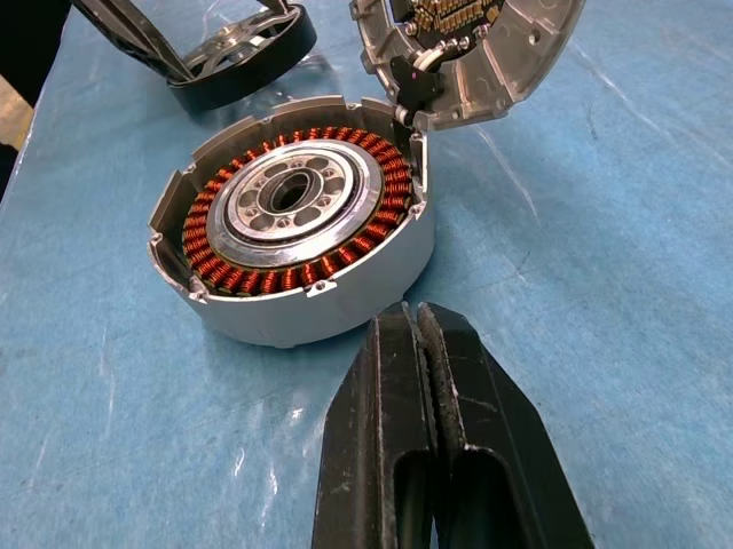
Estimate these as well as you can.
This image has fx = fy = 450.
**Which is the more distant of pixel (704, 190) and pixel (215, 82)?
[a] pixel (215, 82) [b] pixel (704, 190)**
a

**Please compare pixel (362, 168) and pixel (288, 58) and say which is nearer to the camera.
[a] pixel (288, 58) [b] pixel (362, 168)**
b

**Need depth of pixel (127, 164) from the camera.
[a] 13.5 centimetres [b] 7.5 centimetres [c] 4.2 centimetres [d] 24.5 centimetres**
d

